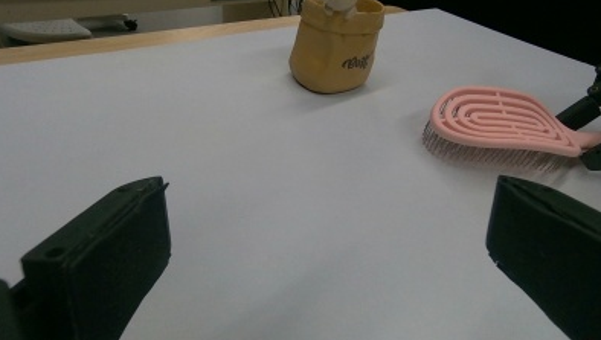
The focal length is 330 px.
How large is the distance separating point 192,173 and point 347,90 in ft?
0.61

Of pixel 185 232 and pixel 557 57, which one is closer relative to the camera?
pixel 185 232

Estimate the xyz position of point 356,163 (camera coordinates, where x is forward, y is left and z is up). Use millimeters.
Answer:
(251, -42, 5)

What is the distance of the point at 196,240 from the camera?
0.595ft

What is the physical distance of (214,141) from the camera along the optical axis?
9.85 inches

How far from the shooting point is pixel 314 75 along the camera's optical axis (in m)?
0.31

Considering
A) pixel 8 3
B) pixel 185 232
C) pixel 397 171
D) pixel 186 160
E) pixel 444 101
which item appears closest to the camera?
pixel 185 232

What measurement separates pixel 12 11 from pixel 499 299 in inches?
57.93

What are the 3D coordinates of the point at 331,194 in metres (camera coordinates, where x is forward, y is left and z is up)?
(0.223, -0.021, -0.016)

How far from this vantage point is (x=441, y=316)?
16.7 cm

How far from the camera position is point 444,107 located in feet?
0.90

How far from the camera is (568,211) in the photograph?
7.0 centimetres

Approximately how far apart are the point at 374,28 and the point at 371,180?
152 millimetres

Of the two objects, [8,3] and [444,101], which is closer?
[444,101]

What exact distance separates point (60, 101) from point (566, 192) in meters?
0.41

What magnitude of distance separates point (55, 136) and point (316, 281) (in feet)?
0.69

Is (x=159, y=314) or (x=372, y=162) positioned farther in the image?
(x=372, y=162)

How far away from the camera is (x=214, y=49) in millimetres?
379

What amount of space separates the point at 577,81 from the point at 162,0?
1.38m

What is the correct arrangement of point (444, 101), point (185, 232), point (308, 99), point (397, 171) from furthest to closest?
point (308, 99) > point (444, 101) > point (397, 171) > point (185, 232)

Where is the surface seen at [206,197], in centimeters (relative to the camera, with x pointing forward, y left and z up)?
(20.6, 5.9, -1.7)

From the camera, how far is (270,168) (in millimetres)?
235

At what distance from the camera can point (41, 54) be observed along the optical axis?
342mm
